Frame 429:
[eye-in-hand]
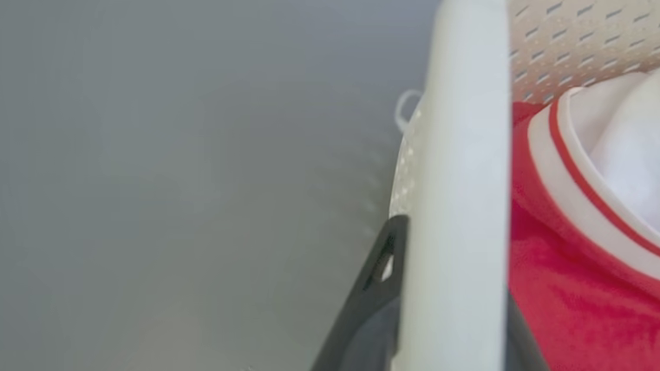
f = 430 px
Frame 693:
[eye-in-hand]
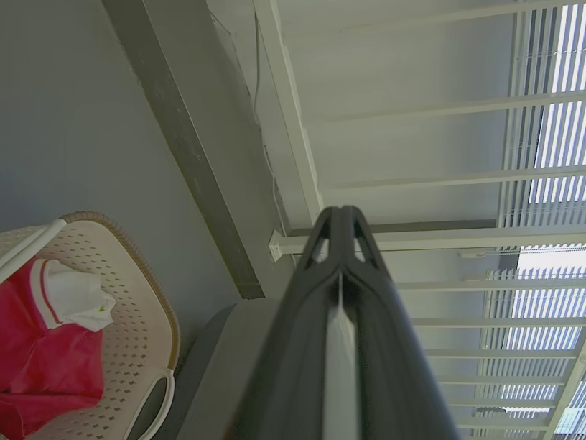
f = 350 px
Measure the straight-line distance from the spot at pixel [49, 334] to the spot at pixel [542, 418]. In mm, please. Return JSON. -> {"estimate_mm": 1733}
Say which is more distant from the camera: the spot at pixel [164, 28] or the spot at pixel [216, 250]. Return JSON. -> {"estimate": "spot at pixel [216, 250]"}
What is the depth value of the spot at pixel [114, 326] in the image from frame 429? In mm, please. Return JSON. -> {"estimate_mm": 199}
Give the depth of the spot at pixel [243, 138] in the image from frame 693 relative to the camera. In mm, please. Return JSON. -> {"estimate_mm": 928}
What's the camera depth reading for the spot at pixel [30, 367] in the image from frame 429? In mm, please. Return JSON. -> {"estimate_mm": 198}
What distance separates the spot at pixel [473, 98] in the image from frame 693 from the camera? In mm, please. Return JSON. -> {"estimate_mm": 859}
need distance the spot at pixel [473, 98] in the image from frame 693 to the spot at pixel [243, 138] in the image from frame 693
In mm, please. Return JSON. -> {"estimate_mm": 614}
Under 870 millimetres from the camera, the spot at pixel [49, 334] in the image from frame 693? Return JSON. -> {"estimate": true}
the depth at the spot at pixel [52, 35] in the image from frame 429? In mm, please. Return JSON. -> {"estimate_mm": 216}
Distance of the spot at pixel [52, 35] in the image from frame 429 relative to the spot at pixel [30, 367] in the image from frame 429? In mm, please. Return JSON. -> {"estimate_mm": 146}
